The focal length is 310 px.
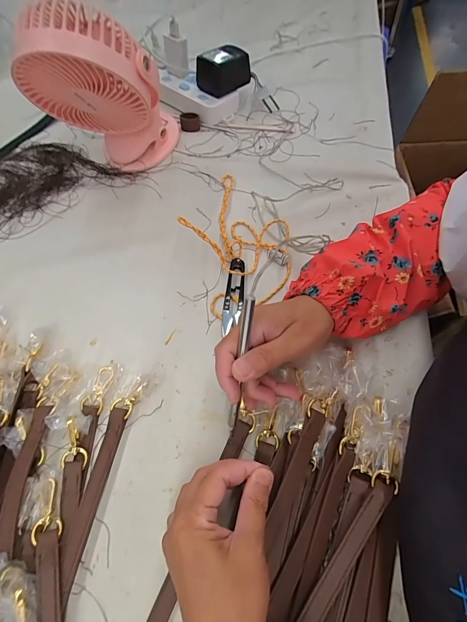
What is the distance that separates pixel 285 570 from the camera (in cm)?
24.1

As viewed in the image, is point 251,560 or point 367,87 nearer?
point 251,560

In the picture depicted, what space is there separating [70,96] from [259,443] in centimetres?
41.3

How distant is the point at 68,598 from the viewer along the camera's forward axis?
0.24m

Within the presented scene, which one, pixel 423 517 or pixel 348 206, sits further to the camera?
pixel 348 206

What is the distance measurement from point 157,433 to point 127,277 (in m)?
0.18

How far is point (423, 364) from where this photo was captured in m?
0.32

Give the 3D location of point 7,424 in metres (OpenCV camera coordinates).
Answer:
(-0.207, 0.104, 0.285)

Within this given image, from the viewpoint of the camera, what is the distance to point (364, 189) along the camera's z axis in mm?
436

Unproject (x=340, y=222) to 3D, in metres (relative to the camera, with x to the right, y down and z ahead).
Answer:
(0.140, -0.115, 0.415)

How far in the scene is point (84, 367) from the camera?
330 millimetres

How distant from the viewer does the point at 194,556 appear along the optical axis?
19.8 cm

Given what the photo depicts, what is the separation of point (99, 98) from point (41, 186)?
0.16 m

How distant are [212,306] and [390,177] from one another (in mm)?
311

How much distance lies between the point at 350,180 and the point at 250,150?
15.0cm

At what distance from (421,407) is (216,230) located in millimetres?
295

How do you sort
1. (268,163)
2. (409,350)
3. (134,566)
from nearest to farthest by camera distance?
1. (134,566)
2. (409,350)
3. (268,163)

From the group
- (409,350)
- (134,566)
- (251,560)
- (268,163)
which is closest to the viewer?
(251,560)

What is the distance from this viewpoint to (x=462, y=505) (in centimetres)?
19.1

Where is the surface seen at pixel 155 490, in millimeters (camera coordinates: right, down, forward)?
(-71, 164, 282)

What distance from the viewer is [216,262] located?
0.38 meters

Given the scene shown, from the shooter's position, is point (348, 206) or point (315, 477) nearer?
point (315, 477)

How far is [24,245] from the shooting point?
16.01 inches
